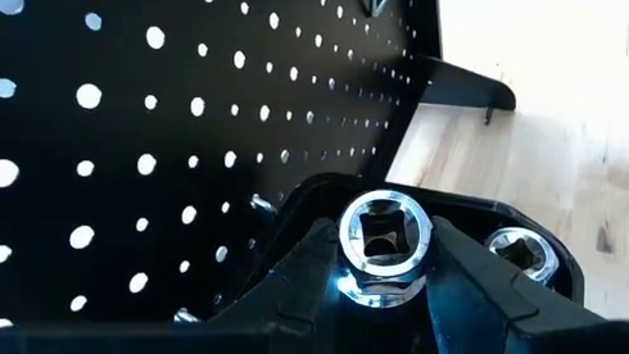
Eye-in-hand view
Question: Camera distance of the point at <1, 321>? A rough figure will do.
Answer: 93 mm

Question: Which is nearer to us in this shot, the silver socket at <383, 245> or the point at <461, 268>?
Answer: The point at <461, 268>

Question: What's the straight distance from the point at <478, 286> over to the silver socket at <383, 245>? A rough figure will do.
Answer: 34 mm

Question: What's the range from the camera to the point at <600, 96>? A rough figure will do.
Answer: 290 mm

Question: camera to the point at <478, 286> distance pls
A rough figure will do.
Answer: 69 mm

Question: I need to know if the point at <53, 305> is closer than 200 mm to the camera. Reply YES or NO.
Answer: YES

